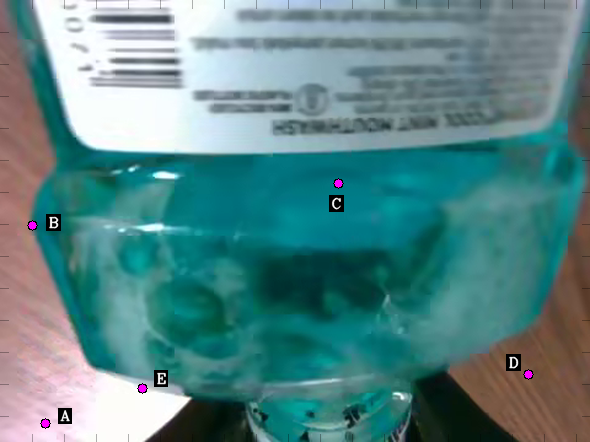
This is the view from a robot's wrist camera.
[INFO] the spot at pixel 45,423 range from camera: 10.4 centimetres
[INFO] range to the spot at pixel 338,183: 4.8 centimetres
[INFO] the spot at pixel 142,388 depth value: 10.3 centimetres
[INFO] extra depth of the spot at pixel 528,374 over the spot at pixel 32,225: 4.0 centimetres
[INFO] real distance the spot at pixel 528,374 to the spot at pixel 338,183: 11.4 centimetres
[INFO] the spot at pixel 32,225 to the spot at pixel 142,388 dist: 4.8 centimetres
